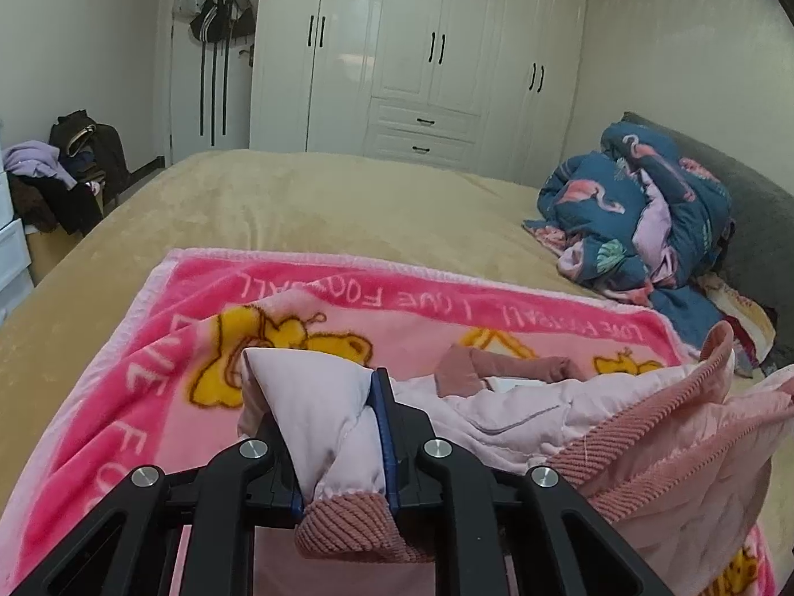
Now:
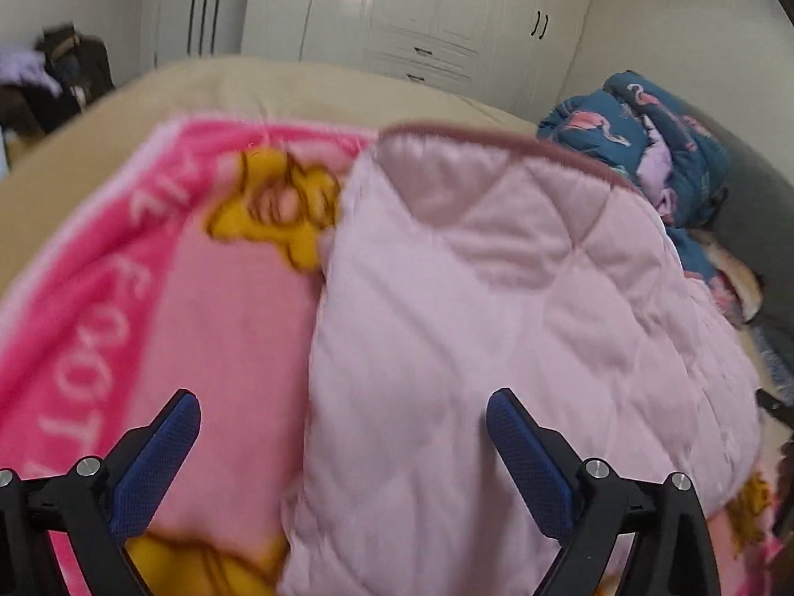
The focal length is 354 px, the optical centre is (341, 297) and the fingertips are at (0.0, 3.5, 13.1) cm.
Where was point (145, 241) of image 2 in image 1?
[141, 403]
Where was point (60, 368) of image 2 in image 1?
[87, 507]
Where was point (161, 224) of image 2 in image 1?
[153, 389]
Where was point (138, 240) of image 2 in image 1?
[136, 403]
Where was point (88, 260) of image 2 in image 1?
[98, 423]
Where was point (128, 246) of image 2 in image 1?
[128, 409]
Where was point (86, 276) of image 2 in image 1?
[97, 438]
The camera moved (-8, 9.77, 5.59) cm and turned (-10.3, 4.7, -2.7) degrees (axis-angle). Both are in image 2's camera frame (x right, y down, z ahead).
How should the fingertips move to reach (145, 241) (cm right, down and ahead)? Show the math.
Same point in image 1: (141, 403)
Lens distortion: too large to triangulate
Depth by eye ≈ 26.9 cm
Right of the camera ≈ -16.9 cm
Down from the camera ≈ -4.8 cm
Offset = (right, down, depth) - fingertips = (-16.9, -4.8, 26.9) - (0.0, 3.5, 13.1) = (-16.9, -8.3, 13.8) cm
Between the fingers? no
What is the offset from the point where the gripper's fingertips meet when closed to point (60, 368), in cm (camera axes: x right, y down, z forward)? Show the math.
Same point in image 1: (87, 507)
Lens distortion: too large to triangulate
Depth by eye ≈ 17.4 cm
Right of the camera ≈ -18.5 cm
Down from the camera ≈ 4.7 cm
Offset = (right, down, depth) - fingertips = (-18.5, 4.7, 17.4) - (0.0, 3.5, 13.1) = (-18.5, 1.2, 4.3) cm
Between the fingers? no
